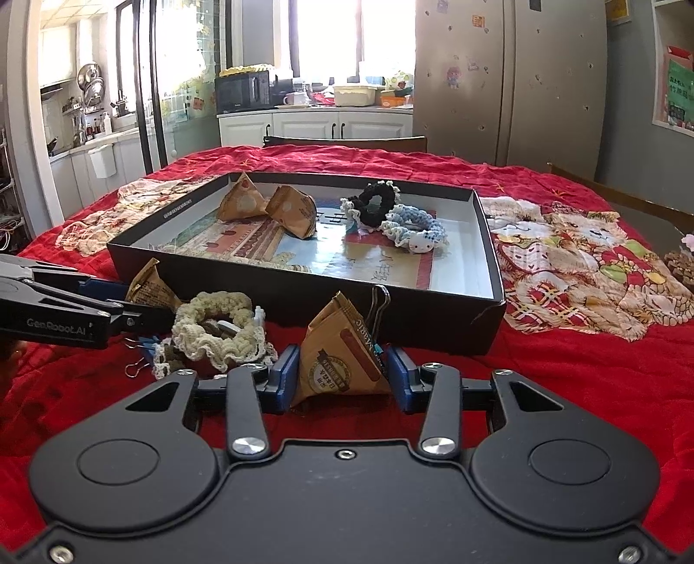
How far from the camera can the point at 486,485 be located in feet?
0.138

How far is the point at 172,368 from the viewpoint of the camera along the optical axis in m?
0.157

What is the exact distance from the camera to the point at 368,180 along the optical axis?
0.364 m

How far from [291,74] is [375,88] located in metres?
0.647

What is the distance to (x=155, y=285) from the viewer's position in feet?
0.655

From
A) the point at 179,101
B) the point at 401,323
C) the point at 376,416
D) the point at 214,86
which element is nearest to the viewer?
the point at 376,416

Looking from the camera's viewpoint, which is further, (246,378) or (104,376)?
(104,376)

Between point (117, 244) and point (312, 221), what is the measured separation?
0.194 m

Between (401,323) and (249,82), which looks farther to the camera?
(249,82)

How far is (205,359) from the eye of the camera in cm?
16.2

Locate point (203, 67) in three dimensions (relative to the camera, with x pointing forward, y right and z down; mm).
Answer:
(1823, -1022, -1487)

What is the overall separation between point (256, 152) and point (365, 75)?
1655mm

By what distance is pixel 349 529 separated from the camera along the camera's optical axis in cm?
3.6

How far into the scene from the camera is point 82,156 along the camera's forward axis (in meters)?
2.337

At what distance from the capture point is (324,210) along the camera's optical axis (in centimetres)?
36.5

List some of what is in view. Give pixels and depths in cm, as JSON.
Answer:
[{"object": "binder clip", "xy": [381, 304], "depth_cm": 17.9}, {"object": "cream scrunchie", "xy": [217, 321], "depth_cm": 19.3}, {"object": "shallow black box", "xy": [434, 321], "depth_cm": 17.7}]

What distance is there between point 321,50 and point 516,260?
7.768 feet

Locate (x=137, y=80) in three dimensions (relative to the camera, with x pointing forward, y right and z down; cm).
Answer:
(135.4, -121.8, -112.8)
